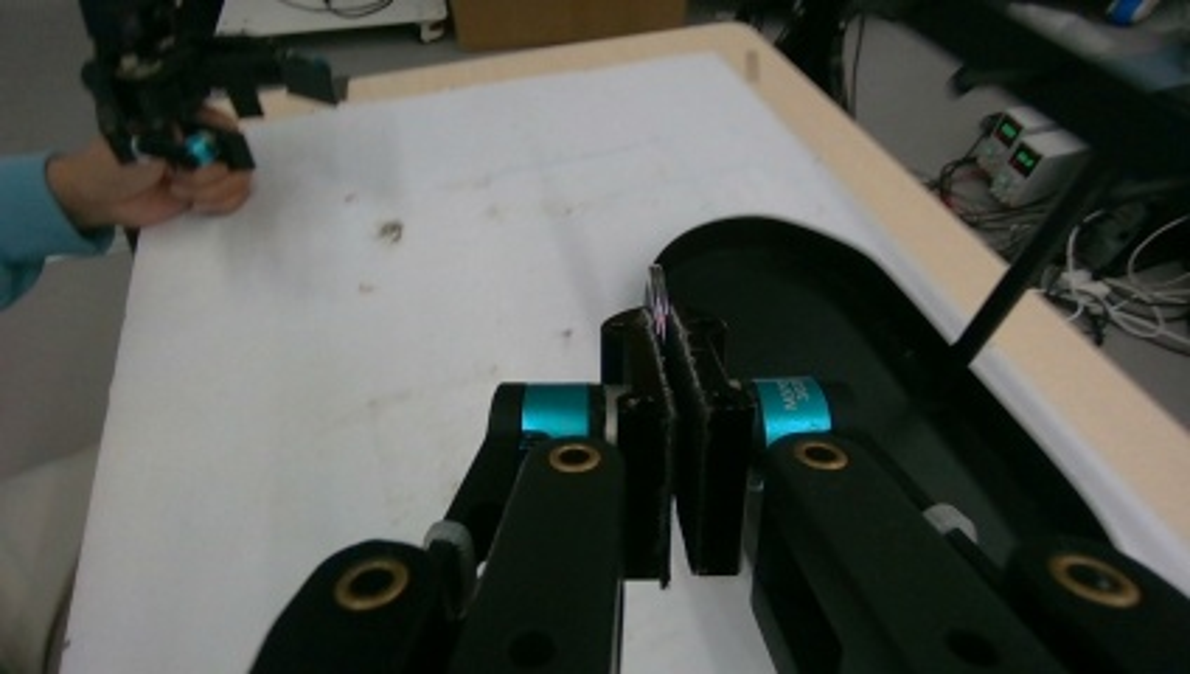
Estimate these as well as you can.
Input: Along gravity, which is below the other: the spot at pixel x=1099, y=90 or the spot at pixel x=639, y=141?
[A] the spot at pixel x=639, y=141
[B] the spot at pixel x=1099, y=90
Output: A
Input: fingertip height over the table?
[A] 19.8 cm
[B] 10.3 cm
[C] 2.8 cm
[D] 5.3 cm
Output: A
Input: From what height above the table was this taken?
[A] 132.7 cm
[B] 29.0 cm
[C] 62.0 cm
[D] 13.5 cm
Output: B
